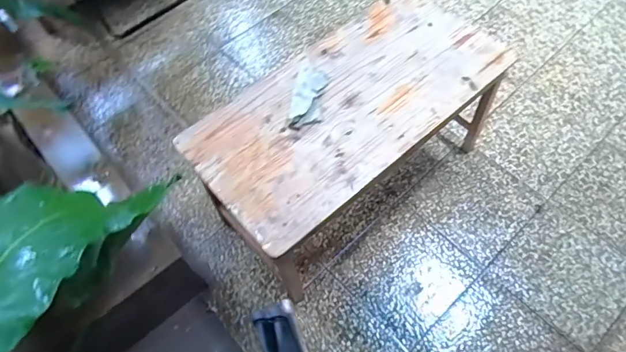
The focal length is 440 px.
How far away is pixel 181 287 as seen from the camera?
1.529 m

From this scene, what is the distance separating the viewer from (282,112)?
1.303m

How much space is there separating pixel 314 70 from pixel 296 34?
2.820ft

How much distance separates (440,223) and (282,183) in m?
0.726

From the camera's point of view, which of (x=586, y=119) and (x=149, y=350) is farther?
(x=586, y=119)

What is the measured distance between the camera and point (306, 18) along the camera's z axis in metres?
2.231

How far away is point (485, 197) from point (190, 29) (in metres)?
1.624

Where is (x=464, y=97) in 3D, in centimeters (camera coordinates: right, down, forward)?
(44.4, -22.9, 128.7)

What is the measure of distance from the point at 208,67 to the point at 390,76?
1067 millimetres

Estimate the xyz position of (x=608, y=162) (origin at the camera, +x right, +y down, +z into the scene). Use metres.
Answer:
(1.143, -0.052, 1.693)

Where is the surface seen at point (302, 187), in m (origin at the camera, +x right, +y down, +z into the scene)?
(-0.028, 0.030, 1.171)

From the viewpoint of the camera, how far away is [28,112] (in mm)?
1612

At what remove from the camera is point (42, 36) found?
2.263 meters

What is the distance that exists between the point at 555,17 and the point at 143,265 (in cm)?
210.7

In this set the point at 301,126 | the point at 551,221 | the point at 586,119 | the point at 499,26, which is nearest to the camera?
the point at 301,126

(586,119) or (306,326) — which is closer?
(306,326)

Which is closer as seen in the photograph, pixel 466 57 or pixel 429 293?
pixel 466 57

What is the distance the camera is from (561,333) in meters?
1.404

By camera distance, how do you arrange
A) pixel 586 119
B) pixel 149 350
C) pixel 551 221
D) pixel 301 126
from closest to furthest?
pixel 301 126 < pixel 149 350 < pixel 551 221 < pixel 586 119

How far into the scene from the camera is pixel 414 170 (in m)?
1.736

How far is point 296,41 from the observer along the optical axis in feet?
7.006

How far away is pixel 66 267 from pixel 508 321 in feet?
4.270

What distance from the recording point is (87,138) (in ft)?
5.247
